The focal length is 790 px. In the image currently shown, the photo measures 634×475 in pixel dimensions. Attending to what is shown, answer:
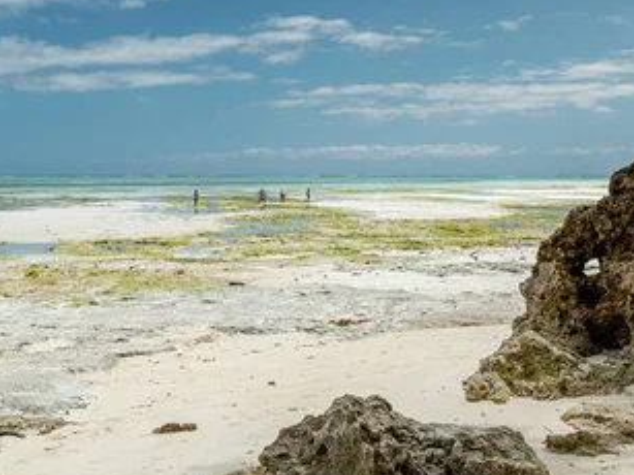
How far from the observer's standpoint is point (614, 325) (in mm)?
9620

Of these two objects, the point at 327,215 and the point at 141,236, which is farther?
the point at 327,215

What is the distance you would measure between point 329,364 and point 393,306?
569cm

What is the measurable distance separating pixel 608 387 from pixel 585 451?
2194mm

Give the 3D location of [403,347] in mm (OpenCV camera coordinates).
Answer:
(1295, 1661, 11939)

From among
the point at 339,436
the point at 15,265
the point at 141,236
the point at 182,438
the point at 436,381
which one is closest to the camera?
the point at 339,436

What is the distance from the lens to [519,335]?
30.0 feet

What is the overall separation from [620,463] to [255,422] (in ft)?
11.7

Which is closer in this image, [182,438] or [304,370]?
[182,438]

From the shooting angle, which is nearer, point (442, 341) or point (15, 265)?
point (442, 341)

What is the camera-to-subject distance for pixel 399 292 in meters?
18.6

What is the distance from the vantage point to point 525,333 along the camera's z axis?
909 cm

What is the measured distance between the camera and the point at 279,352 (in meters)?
12.0

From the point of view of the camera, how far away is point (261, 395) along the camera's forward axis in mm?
9385

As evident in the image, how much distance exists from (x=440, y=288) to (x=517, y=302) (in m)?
2.65

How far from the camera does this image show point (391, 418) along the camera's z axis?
19.3 ft

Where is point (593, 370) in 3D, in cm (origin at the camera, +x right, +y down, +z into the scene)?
(302, 146, 880)

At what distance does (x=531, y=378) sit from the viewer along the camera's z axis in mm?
8674

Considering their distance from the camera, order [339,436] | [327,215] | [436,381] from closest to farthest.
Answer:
1. [339,436]
2. [436,381]
3. [327,215]

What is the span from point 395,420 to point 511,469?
877 mm

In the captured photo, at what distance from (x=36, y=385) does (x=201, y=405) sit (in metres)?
2.55

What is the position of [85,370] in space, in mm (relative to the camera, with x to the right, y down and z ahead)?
(-3274, 1885, 11039)

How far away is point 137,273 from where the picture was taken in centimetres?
2196
